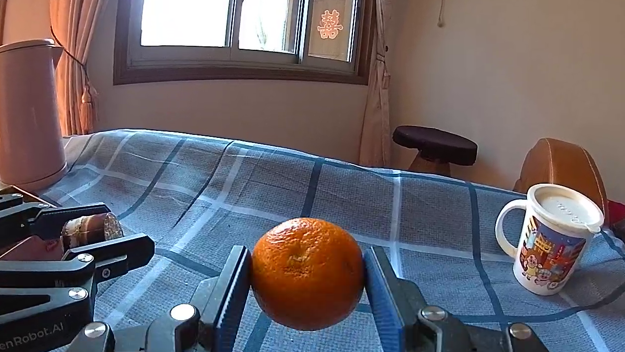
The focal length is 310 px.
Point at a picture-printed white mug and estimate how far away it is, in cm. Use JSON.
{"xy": [563, 218], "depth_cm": 21.4}
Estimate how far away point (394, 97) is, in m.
2.486
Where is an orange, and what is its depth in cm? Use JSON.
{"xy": [308, 261], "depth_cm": 10.5}
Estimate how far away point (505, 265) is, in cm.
29.2
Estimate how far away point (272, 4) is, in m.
1.574
